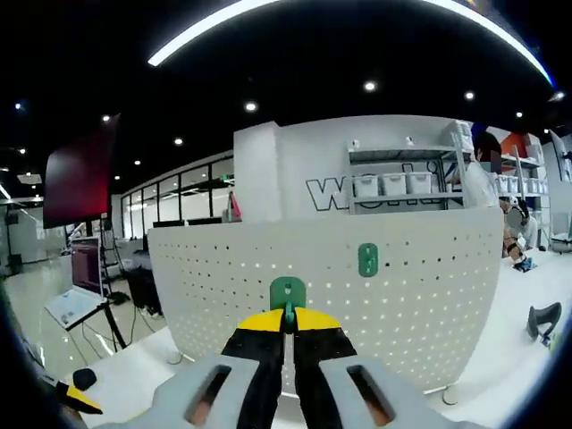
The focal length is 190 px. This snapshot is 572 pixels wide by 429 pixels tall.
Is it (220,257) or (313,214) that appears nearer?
(220,257)

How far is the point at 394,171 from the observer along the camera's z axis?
227.5cm

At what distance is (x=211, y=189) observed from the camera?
367.2 centimetres

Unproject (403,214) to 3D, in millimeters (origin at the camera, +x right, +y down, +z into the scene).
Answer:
(140, -7, 202)

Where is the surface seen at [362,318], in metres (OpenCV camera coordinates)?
(0.102, 0.136, 0.223)

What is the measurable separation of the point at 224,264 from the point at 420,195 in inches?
83.48

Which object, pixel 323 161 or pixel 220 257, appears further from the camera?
pixel 323 161

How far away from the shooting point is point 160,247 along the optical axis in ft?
1.145

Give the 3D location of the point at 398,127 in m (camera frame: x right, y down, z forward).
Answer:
(1.635, -1.404, 2.236)

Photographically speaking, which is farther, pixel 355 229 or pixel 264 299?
pixel 264 299

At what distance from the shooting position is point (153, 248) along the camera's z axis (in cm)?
36.1

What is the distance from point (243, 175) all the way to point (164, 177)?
3.112 metres

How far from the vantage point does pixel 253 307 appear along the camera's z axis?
0.276 m

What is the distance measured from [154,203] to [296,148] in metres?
4.227

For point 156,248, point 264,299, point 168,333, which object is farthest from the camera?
point 168,333

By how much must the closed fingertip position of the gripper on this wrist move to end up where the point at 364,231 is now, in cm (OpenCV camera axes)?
(8.1, -4.3, 9.1)

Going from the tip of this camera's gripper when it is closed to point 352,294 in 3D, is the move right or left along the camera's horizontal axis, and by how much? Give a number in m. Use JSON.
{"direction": "right", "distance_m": 0.073}

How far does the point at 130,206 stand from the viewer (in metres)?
4.420

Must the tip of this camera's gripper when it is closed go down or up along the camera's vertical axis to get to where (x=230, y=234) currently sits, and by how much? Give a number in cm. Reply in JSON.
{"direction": "up", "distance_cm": 3.4}

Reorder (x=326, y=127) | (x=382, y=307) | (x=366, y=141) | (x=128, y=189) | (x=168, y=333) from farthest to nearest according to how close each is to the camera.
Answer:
(x=128, y=189) → (x=326, y=127) → (x=366, y=141) → (x=168, y=333) → (x=382, y=307)

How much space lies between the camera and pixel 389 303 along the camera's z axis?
0.691 feet

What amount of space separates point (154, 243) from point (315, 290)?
1.216 feet

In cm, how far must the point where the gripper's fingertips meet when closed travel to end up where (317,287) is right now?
12.2

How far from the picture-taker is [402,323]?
0.204 m

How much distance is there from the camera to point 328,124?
253.8 centimetres

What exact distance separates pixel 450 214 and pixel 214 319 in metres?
0.428

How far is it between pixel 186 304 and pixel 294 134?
2.811m
